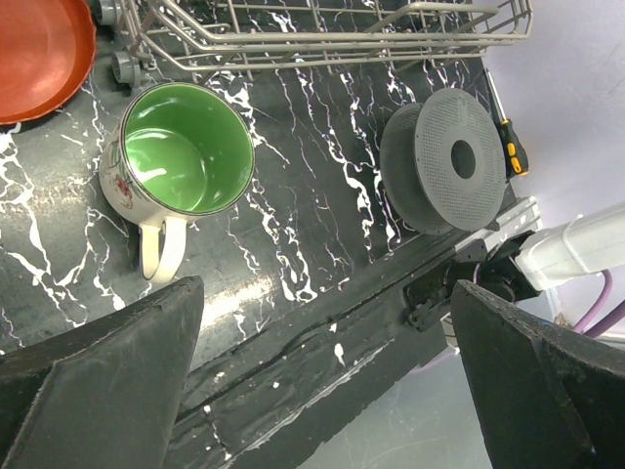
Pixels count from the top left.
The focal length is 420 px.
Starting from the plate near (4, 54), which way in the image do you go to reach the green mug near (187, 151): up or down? down
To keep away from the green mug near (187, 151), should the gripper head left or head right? right
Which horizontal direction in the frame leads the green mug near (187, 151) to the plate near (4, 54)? left
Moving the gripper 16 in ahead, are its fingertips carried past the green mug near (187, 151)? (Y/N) Y.
